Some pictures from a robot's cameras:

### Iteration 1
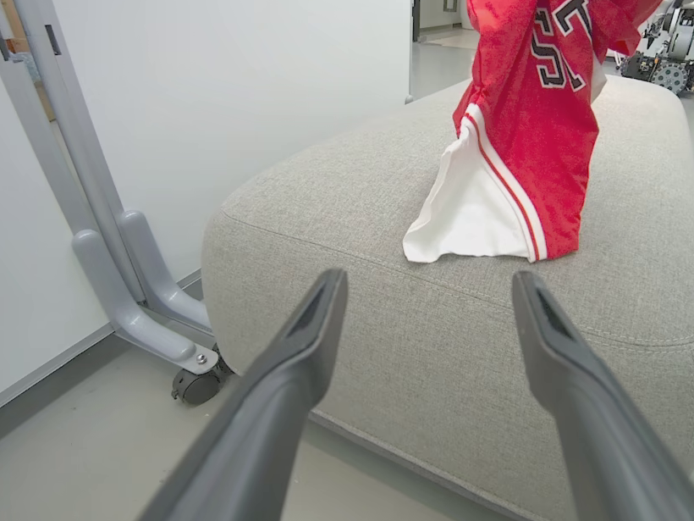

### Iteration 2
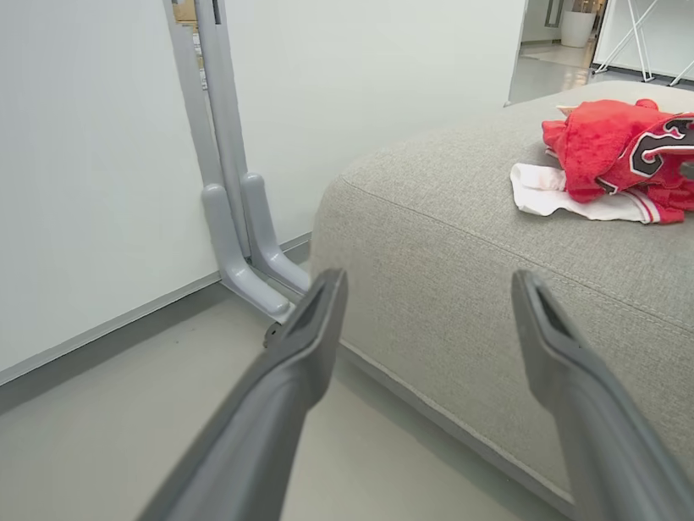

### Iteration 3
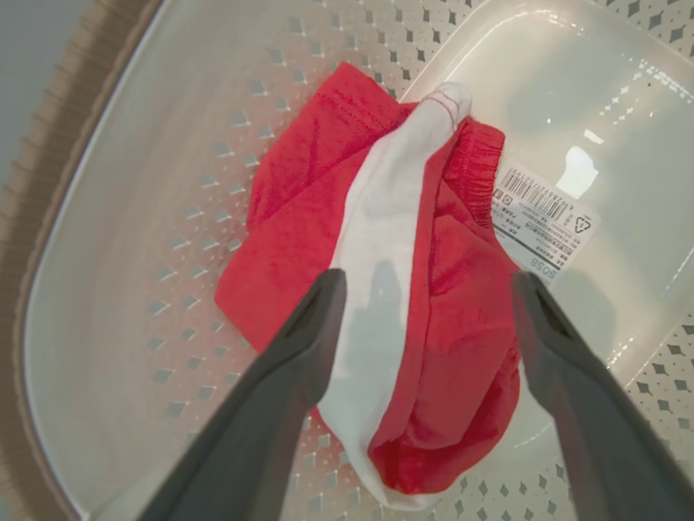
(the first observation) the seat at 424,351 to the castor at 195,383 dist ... 16.8 inches
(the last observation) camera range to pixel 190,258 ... 6.1 inches
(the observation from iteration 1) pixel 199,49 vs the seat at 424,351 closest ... The seat at 424,351
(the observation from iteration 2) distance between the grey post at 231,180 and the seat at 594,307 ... 23.3 inches
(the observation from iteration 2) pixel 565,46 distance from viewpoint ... 172.3 inches
